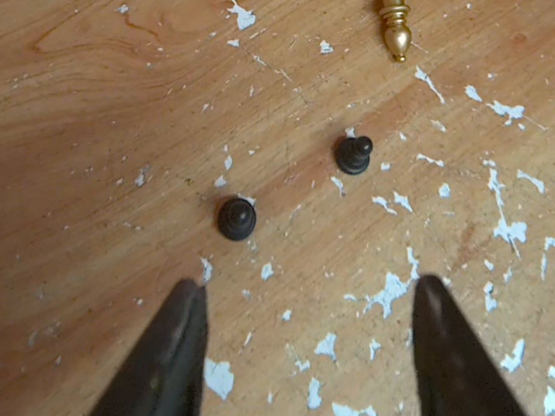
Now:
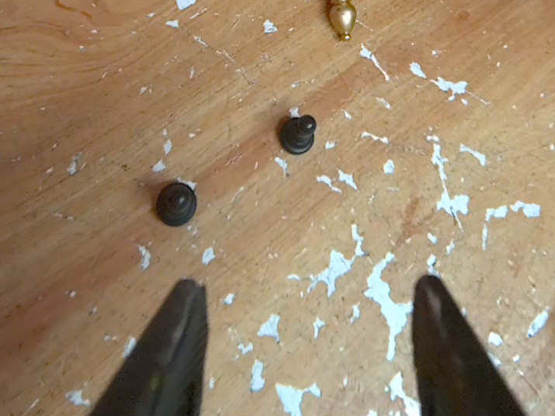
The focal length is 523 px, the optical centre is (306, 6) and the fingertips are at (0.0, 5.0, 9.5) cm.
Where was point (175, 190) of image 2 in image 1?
[235, 205]
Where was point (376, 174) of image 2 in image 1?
[431, 197]
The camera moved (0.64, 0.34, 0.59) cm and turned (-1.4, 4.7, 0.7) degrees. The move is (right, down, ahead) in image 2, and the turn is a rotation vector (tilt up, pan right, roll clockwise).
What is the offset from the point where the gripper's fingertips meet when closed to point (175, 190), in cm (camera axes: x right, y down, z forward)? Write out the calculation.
Same point in image 1: (235, 205)
Lens distortion: small
With the camera's turn undone = (235, 205) rotated by (1.4, -4.7, -0.7) degrees = (194, 194)
Disparity in x = 194 - 175 = 19 px
Pixels from centre = 194 - 306 = -112 px
Depth = (focal length * move right - pixels from centre * move ahead) / disparity = (523 * 0.64 - (-112) * 0.59) / 19 = (334.72 - (-66.08)) / 19 = 400.8 / 19 = 21.1 cm
Right of the camera ~ -5.3 cm
Down from the camera ~ 7.0 cm
From the fingertips = (right, down, depth) - fingertips = (-5.3, 7.0, 21.1) - (0.0, 5.0, 9.5) = (-5.3, 2.0, 11.6) cm
Between the fingers? no
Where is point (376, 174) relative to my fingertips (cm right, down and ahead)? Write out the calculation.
Same point in image 1: (431, 197)
Lens distortion: small
With the camera's turn undone = (431, 197) rotated by (1.4, -4.7, -0.7) degrees = (388, 178)
Disparity in x = 388 - 376 = 12 px
Pixels from centre = 388 - 306 = 82 px
Depth = (focal length * move right - pixels from centre * move ahead) / disparity = (523 * 0.64 - 82 * 0.59) / 12 = (334.72 - 48.38) / 12 = 286.34 / 12 = 23.9 cm
Right of the camera ~ 3.2 cm
Down from the camera ~ 7.2 cm
From the fingertips = (right, down, depth) - fingertips = (3.2, 7.2, 23.9) - (0.0, 5.0, 9.5) = (3.2, 2.2, 14.4) cm
Between the fingers? no
